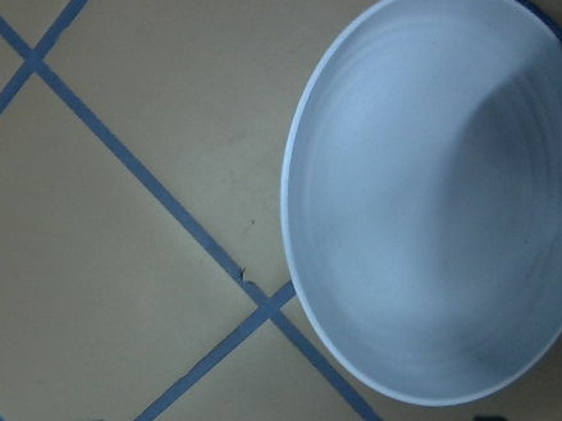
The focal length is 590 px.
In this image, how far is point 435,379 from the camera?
0.306 metres

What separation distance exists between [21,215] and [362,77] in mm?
269

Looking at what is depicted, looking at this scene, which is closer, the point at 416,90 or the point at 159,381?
the point at 416,90

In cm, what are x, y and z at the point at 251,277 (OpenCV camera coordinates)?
(-2.0, 4.5, 40.2)

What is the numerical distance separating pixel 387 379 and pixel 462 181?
0.120 meters

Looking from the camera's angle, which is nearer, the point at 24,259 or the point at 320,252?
the point at 320,252

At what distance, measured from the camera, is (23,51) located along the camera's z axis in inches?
15.67

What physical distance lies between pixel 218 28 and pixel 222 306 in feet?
0.606

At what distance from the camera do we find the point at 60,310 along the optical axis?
432 mm

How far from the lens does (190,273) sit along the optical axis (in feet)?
1.341

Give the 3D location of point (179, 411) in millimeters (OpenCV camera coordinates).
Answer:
(-74, 148, 431)

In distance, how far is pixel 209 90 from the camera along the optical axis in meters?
0.382

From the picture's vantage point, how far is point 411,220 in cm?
34.3

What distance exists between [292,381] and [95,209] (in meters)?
0.184

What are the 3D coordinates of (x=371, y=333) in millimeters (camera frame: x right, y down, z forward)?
(48, 65, 318)

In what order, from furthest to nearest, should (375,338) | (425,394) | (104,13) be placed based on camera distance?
(104,13) → (375,338) → (425,394)

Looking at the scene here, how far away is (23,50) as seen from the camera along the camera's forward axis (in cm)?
39.8

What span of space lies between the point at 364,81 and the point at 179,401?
266 millimetres

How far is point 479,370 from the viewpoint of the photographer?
314mm

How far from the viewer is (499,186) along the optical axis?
34.1cm

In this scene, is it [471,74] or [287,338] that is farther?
[287,338]

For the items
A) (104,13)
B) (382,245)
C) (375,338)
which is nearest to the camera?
(375,338)

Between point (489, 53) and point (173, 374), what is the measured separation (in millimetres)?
295
